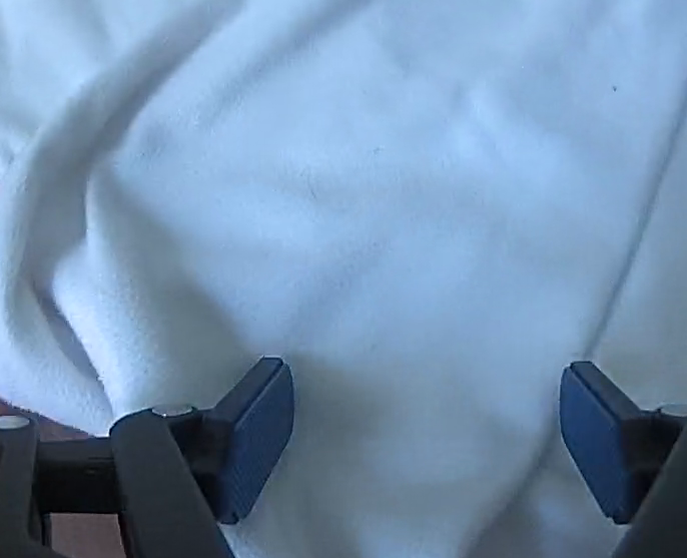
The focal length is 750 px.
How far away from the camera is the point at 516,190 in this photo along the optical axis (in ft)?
0.68

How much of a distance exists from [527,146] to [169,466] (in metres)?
0.16

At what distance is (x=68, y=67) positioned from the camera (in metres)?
0.21

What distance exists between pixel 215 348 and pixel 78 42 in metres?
0.11

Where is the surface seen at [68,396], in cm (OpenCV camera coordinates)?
(-6.3, 2.7, 16.2)

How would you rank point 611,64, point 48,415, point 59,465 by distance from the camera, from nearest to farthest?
point 59,465 < point 48,415 < point 611,64

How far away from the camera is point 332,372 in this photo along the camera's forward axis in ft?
0.58

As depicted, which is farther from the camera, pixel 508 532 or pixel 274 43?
pixel 274 43

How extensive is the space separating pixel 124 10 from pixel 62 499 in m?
0.18

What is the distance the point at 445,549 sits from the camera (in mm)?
161

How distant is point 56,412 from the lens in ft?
0.53

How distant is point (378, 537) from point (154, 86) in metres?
0.14

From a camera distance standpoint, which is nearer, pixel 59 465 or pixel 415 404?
pixel 59 465

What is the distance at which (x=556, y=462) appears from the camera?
6.88 inches

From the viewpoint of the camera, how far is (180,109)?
0.664 feet

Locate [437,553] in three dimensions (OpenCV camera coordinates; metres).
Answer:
(0.020, 0.063, 0.161)

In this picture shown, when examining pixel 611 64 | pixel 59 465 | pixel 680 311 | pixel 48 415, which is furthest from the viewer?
pixel 611 64

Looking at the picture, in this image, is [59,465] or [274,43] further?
[274,43]

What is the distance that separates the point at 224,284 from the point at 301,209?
29 millimetres

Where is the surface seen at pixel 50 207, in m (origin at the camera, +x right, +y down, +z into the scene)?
(-0.075, -0.017, 0.181)

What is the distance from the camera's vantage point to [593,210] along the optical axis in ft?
0.68

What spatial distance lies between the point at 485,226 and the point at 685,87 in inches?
4.14

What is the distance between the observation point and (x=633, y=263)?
20.2cm
